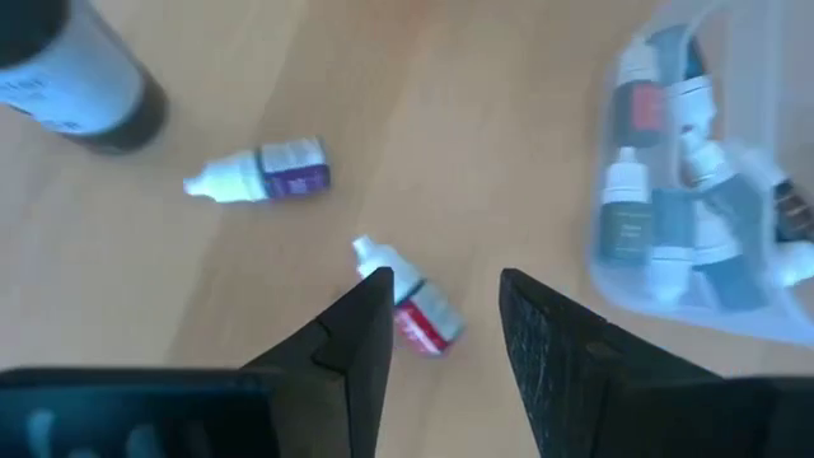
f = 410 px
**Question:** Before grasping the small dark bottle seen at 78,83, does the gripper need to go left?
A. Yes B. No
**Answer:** A

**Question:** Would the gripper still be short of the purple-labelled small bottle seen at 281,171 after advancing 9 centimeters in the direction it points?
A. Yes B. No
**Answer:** B

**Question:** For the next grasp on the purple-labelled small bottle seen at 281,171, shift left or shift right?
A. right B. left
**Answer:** B

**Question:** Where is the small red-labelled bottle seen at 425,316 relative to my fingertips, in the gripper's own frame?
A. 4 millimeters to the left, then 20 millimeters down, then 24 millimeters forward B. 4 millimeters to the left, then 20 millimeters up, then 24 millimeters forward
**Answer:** A

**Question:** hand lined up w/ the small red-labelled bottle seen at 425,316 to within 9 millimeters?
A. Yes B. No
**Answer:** B

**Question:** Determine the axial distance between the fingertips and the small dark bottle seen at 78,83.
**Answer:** 14 millimeters.

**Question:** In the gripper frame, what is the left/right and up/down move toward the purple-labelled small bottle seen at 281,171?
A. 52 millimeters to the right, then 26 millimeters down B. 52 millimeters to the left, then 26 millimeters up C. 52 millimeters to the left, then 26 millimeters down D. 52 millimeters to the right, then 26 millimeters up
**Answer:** B

